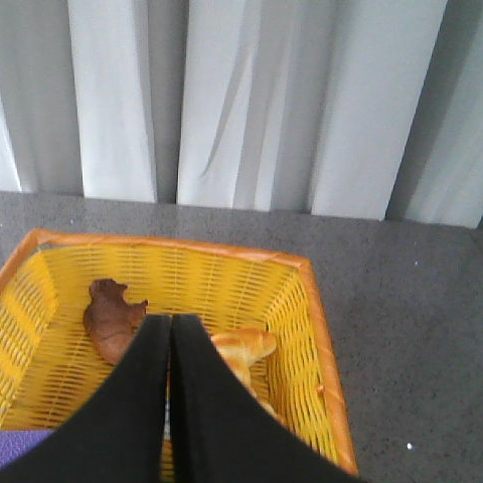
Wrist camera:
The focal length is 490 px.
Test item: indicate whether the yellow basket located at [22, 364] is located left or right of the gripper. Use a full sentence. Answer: With respect to the fingers, the yellow basket located at [22, 364] is located on the left.
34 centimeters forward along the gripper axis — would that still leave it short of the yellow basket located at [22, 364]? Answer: No
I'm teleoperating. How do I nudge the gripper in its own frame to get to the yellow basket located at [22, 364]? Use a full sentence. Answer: Move the gripper 13.3 centimeters to the left, 19.2 centimeters down and 26.6 centimeters forward.
